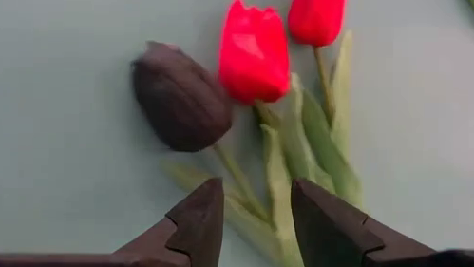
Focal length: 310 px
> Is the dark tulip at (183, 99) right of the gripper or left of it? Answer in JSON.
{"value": "left"}
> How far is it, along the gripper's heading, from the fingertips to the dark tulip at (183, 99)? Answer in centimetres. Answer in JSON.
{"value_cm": 1.7}
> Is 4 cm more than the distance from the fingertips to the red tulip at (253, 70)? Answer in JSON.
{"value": false}
